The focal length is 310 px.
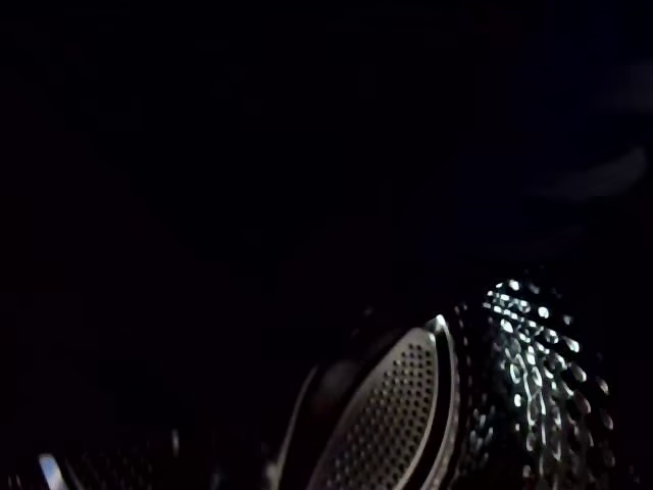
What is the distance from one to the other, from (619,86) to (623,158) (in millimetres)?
16

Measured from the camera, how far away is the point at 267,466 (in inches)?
4.68

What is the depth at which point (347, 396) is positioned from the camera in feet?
0.485

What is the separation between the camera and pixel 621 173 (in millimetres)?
66

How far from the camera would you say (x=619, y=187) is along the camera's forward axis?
6.8cm

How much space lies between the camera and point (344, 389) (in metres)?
0.143

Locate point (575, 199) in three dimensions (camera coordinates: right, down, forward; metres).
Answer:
(0.055, -0.013, 0.071)

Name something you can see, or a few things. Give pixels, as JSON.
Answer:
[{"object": "dark perforated drum", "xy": [397, 419]}]

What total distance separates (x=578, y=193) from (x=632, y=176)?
0.037 ft

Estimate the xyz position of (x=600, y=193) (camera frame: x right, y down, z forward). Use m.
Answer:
(0.058, -0.014, 0.068)

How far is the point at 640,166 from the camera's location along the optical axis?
6.7 cm

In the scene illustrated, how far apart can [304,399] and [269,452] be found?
23 mm

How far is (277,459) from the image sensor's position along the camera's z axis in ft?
0.398

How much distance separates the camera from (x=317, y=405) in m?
0.138
